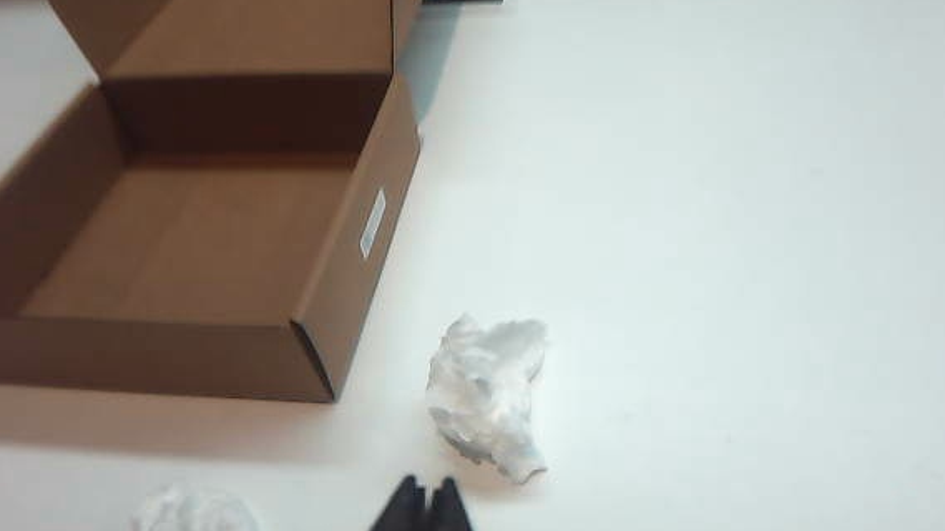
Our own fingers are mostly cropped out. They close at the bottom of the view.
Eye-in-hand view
<question>how far away is the paper box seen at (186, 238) from the camera in this shot
(in cm)</question>
<answer>44 centimeters</answer>
<question>Please say if the paper box is on the left or right of the tool.</question>
<answer>left</answer>
